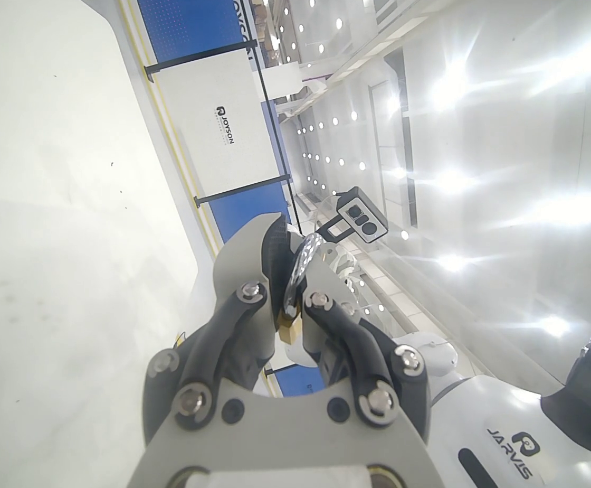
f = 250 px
What distance separates the point at x=195, y=25 from the camera? Give it in metres. Leave out the unit. Answer: 2.34
The point at x=235, y=20 or the point at x=380, y=255, which one's closer? Answer: point at x=235, y=20
Guess how far the point at x=360, y=109 is from the lens. Give it in metres. Leave out the unit. Answer: 7.19
Camera-to-point at x=457, y=196 range? Give it in metres. Leave out the unit. Answer: 5.43
The point at x=253, y=58 is how far from the camera? Give it in metres. Leave out the unit. Answer: 2.54
